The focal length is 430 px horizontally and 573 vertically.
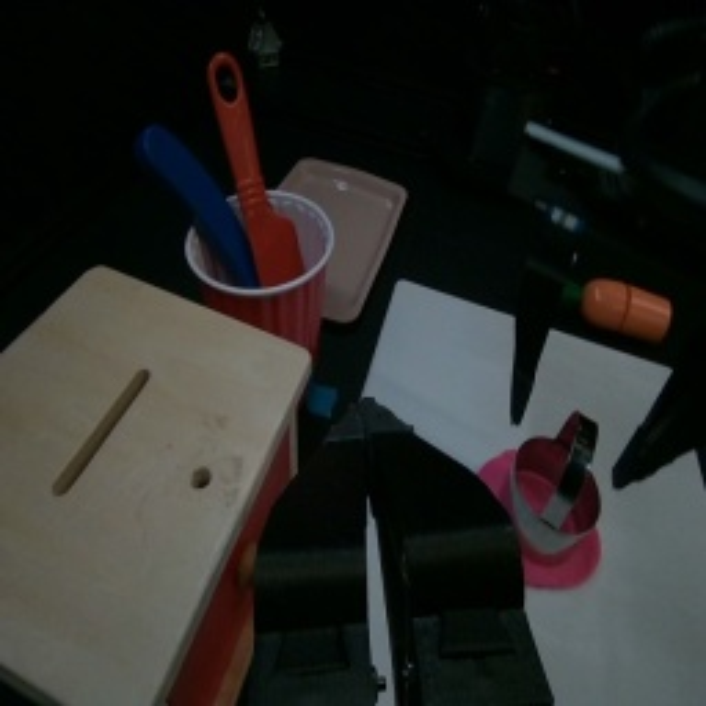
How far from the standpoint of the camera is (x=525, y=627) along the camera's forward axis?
0.070 metres

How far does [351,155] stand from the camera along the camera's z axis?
61.8 centimetres

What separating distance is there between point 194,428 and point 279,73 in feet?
2.356

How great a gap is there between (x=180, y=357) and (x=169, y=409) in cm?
2.7

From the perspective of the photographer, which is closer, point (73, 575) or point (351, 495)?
point (351, 495)

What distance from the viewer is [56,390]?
0.683 ft

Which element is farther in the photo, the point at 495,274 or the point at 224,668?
the point at 495,274

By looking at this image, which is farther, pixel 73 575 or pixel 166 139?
pixel 166 139

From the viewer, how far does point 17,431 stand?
0.637ft

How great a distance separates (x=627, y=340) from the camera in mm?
430

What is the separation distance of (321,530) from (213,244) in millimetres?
251

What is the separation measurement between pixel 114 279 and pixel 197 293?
17.4 centimetres

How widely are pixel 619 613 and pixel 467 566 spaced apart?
27.6 centimetres

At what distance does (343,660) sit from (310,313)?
0.762 feet

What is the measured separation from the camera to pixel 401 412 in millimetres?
361

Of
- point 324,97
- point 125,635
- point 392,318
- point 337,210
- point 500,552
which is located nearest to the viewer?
point 500,552

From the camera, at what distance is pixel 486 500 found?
0.271 feet

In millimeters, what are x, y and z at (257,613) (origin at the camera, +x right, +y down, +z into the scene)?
(-16, 31, 70)

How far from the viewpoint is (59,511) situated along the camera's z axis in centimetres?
17.4

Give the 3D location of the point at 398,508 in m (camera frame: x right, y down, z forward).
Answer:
(0.009, 0.023, 0.089)

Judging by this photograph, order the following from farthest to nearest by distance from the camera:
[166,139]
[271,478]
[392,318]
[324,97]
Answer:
[324,97]
[392,318]
[166,139]
[271,478]

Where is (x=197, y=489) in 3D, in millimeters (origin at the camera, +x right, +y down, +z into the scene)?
(-68, 42, 184)

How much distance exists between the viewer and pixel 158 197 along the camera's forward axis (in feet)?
1.717
